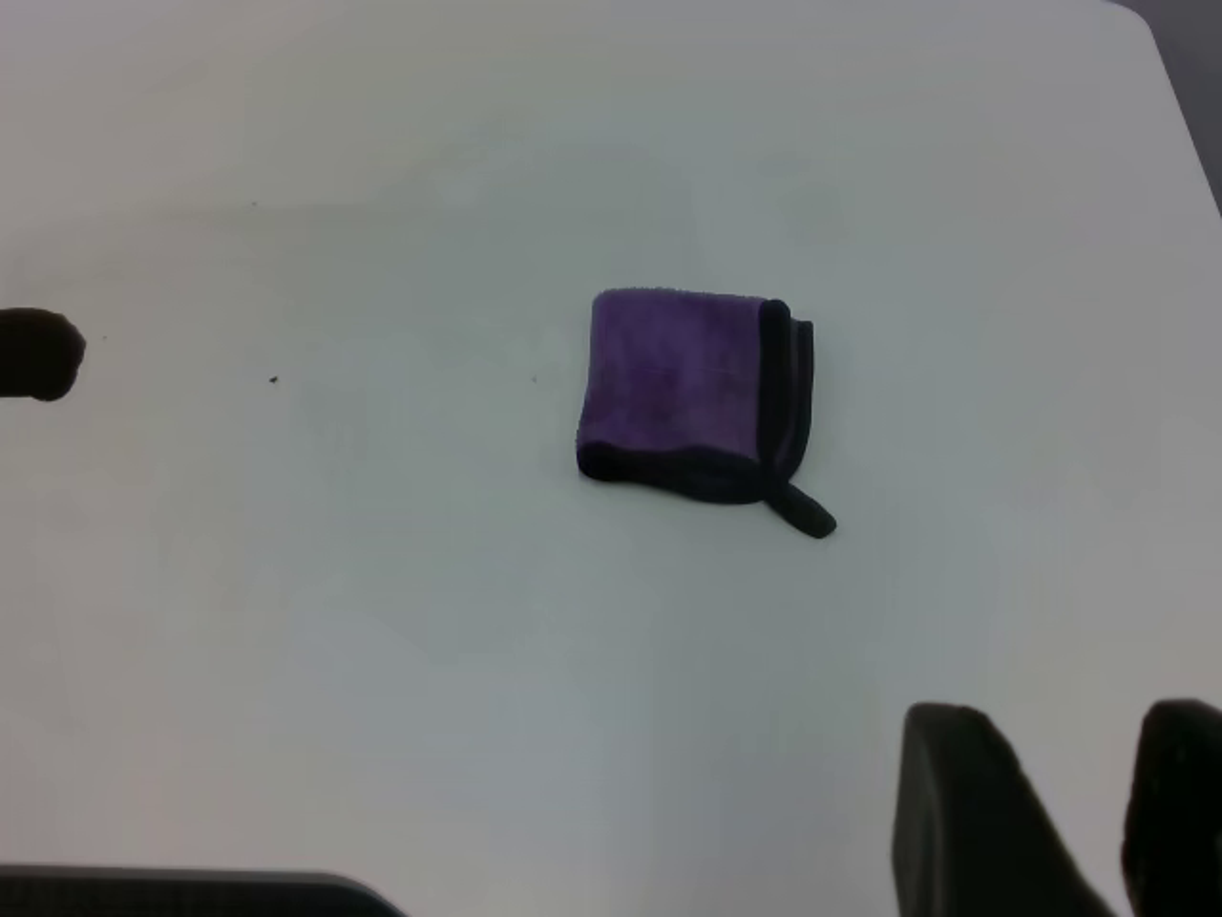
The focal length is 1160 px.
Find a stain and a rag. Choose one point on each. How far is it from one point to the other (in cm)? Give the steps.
Stain: at (37, 356), depth ≈ 59.9 cm
Rag: at (676, 383), depth ≈ 57.0 cm
Gap in the image plane ≈ 32.6 cm
Depth gap = 59.9 - 57.0 = 2.9 cm
Straight-line distance = sqrt(gap in the image plane^2 + depth gap^2) = sqrt(32.6^2 + 2.9^2) = 32.7 cm
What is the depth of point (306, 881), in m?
0.46
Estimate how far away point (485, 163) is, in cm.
67.9
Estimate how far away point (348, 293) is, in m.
0.62
